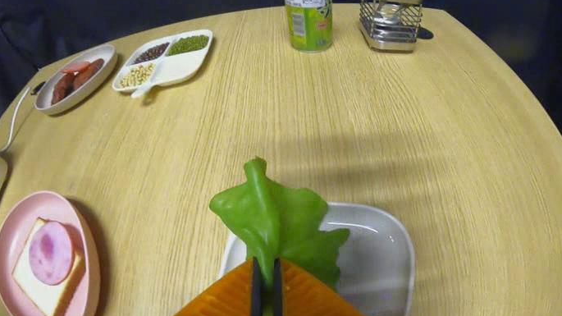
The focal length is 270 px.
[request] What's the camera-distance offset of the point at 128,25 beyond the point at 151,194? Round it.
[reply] Something like 38 centimeters.
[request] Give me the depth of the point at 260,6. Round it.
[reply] Roughly 55 centimeters from the viewpoint.
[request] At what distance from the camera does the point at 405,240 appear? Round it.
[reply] Approximately 17 centimeters.
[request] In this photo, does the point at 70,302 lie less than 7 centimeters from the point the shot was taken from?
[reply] Nope.
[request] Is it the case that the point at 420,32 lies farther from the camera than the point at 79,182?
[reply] Yep.
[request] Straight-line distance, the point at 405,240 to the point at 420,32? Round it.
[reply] Around 38 centimeters, point to point.
